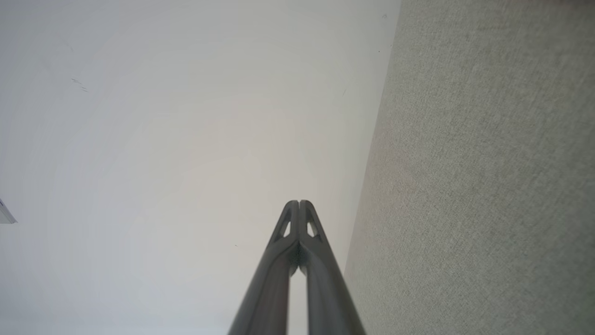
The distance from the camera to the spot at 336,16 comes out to 17.6 inches.
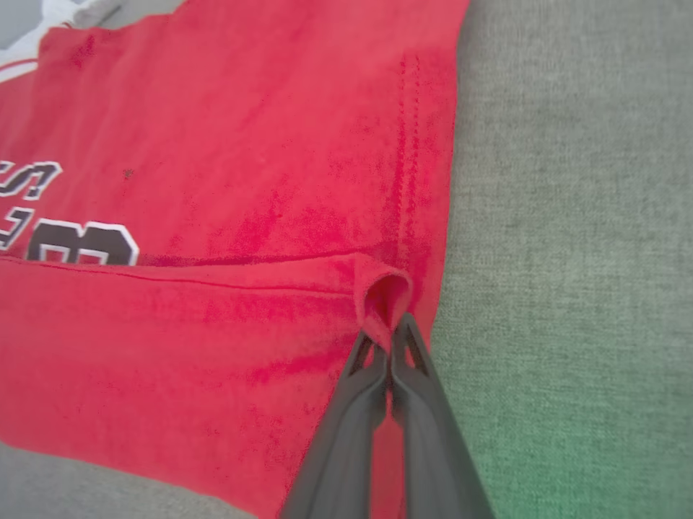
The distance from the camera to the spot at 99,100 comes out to 8.5 inches.
